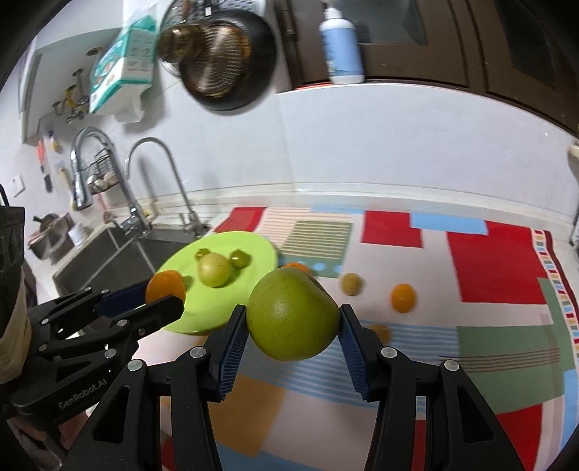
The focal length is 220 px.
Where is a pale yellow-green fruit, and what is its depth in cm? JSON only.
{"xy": [292, 316], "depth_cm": 9.5}
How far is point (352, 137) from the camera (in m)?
0.345
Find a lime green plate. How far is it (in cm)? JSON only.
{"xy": [208, 306], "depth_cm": 28.4}
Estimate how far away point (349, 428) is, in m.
0.143
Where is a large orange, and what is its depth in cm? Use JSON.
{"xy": [167, 282], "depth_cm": 14.6}
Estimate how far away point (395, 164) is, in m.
0.347
